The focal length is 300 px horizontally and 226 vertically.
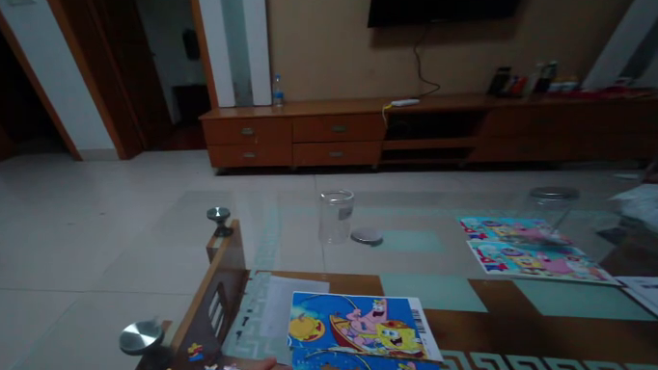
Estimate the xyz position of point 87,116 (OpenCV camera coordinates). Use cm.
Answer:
(-159.2, -61.8, 182.2)

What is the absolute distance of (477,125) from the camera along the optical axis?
1.762 metres

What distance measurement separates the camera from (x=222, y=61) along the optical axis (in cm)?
176.8

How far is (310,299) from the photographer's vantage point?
15.07 inches

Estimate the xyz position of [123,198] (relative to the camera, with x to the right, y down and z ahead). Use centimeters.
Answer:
(-113.3, 8.4, 148.7)

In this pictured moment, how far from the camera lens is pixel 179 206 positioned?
1400 millimetres

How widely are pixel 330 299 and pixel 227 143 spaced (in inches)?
57.43

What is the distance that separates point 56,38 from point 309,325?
233.1 cm

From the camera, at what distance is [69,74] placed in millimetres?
1708

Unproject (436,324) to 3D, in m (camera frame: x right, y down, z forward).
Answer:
(0.249, 0.434, 0.717)

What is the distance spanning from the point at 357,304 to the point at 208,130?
1519 millimetres

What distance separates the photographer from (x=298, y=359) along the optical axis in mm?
292

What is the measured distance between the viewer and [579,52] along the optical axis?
195.0 cm

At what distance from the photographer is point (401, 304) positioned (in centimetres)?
39.1

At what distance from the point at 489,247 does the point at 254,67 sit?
1.746 m

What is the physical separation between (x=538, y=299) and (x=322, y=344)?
29.5cm

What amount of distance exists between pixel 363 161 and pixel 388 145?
0.157m

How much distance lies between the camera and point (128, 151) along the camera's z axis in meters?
2.156
